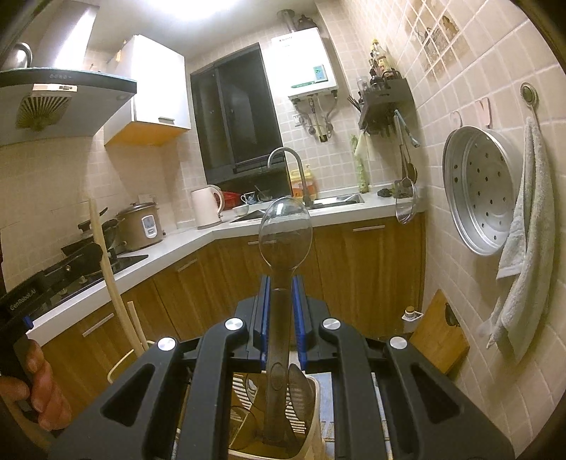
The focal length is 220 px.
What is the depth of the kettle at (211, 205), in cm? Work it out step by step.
Real size: about 19.0 cm
Edge pixels: (193, 209), (224, 203)
Size in the image = sqrt((224 - 193)^2 + (209 - 203)^2) = 32 px
Distance from the camera = focal length * real size / size in the image = 220 * 19.0 / 32 = 130.6 cm
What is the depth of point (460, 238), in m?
0.50
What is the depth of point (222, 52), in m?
1.35
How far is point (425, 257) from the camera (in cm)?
84.6
